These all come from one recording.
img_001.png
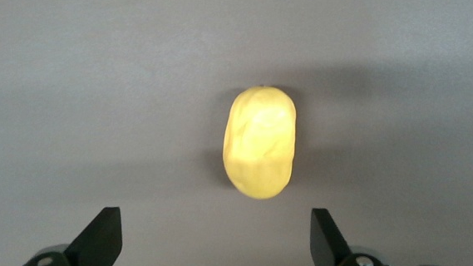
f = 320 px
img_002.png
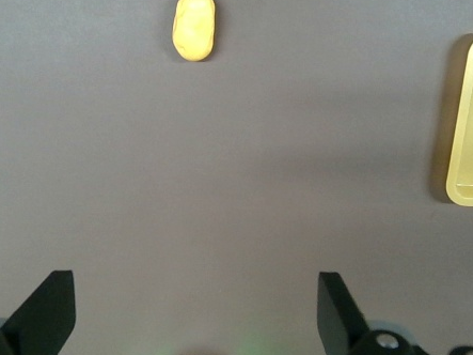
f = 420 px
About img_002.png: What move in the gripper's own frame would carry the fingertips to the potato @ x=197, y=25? left by 2.5 centimetres / up by 18.2 centimetres / forward by 39.4 centimetres
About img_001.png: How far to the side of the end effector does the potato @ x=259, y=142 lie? right by 2.6 centimetres
